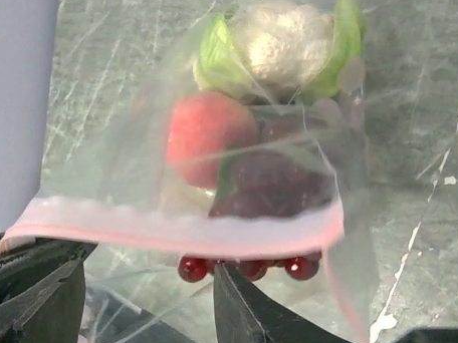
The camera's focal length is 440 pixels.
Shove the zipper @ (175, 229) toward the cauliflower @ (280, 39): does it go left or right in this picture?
right
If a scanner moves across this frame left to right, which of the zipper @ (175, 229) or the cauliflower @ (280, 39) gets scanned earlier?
the zipper
